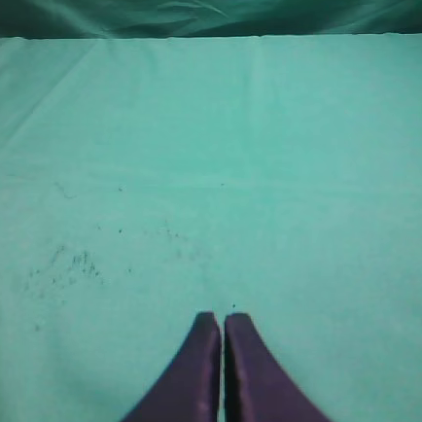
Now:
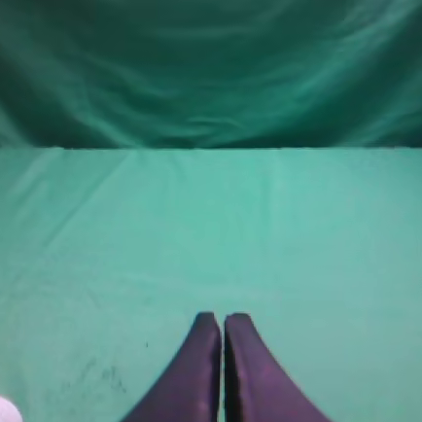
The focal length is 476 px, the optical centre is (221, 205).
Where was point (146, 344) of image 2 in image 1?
[118, 231]
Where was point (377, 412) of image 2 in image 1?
[354, 287]
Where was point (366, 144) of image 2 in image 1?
[353, 30]
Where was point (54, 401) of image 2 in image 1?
[24, 285]
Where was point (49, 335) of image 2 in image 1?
[15, 224]
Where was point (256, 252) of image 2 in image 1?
[234, 140]
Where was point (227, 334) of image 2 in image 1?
on the gripper
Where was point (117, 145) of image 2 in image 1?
[83, 34]
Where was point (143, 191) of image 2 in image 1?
[113, 81]
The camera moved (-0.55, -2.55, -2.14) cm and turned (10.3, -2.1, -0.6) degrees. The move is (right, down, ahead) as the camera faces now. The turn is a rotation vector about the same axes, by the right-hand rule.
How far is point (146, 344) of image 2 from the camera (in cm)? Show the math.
In image 1: (118, 231)
Lens distortion: small
Corrected for the turn = (118, 231) rotated by (-10.3, 2.1, 0.6) degrees = (133, 317)
Shift in y = 317 − 344 = -27 px
Pixels from centre = 317 − 205 = 112 px
Depth = (focal length × move down − pixels from centre × move ahead) / shift = (476 × (-2.55) − 112 × (-2.14)) / (-27) = (-1213.8 − (-239.68)) / (-27) = -974.12 / (-27) = 36.1 cm
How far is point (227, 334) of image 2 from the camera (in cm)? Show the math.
In image 1: it moves with the camera, so can't triangulate
Depth ≈ 10.1 cm
